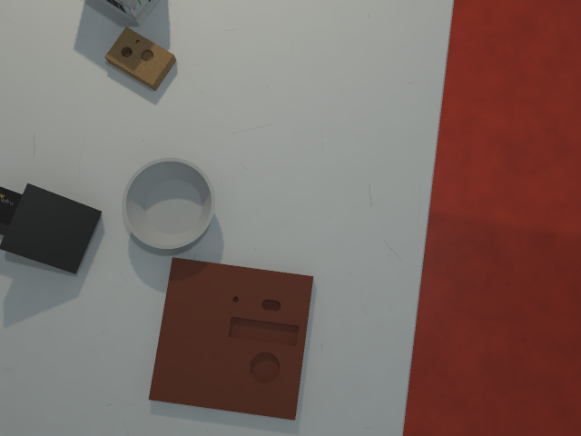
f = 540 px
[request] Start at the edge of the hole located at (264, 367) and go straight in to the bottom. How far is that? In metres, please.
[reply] 0.005
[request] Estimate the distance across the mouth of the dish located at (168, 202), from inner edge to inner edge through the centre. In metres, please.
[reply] 0.091
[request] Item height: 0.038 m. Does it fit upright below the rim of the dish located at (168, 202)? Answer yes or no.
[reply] no
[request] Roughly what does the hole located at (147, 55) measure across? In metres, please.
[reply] 0.014
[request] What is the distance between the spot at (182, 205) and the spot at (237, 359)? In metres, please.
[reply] 0.177
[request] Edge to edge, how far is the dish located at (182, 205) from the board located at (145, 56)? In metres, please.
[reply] 0.090
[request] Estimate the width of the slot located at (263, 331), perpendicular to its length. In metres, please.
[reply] 0.021
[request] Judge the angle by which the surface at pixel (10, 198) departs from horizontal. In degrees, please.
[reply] 0
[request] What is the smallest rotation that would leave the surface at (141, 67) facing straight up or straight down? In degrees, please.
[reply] 0
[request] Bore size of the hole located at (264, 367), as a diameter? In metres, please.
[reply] 0.032
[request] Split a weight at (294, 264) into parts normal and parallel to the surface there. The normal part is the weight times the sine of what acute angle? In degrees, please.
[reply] 90
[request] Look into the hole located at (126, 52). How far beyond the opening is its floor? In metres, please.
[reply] 0.013
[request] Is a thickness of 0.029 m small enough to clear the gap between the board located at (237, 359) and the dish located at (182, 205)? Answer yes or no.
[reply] no
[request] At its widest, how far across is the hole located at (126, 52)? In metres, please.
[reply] 0.013
